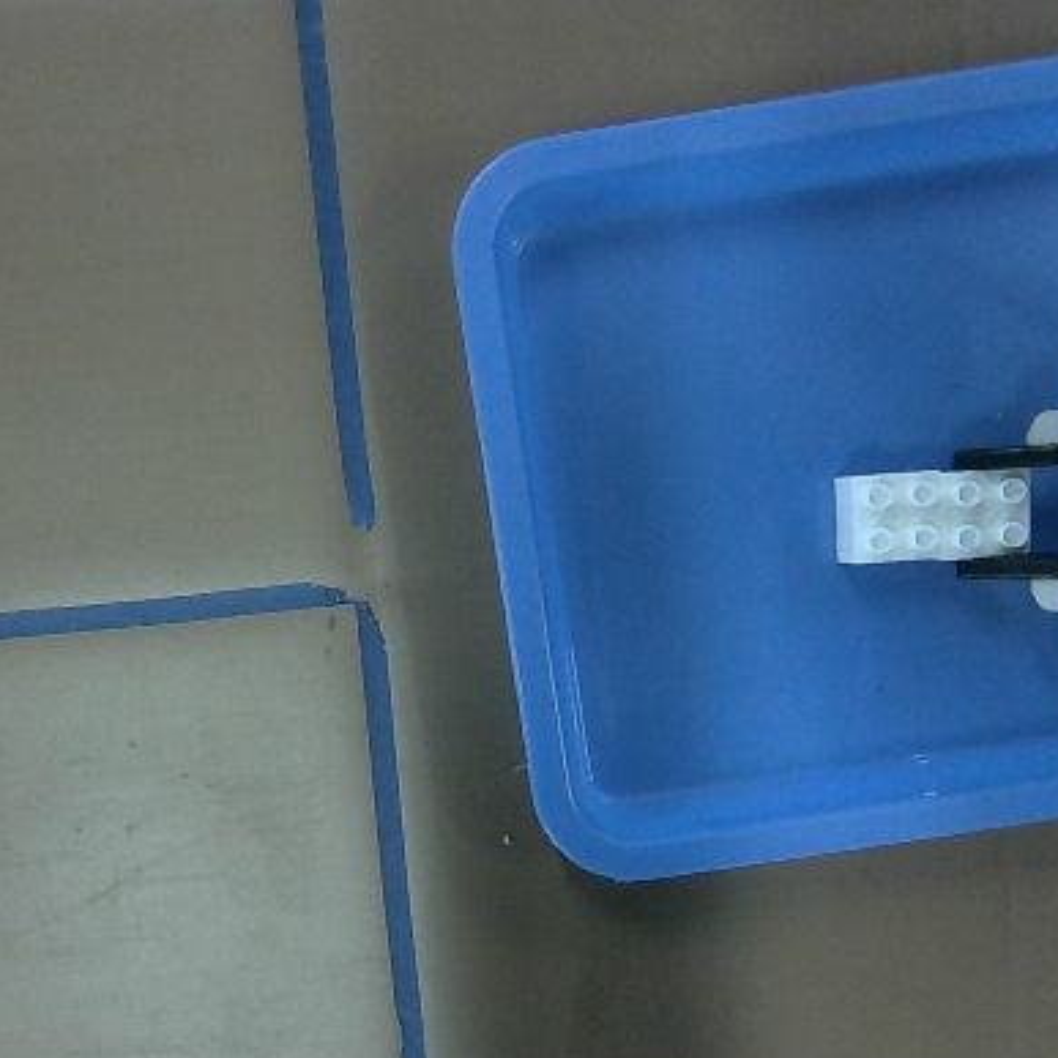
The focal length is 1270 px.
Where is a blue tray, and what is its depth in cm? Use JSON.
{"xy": [734, 310], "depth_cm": 47.4}
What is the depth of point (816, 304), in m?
0.474
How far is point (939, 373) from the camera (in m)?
0.475
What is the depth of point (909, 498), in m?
0.459
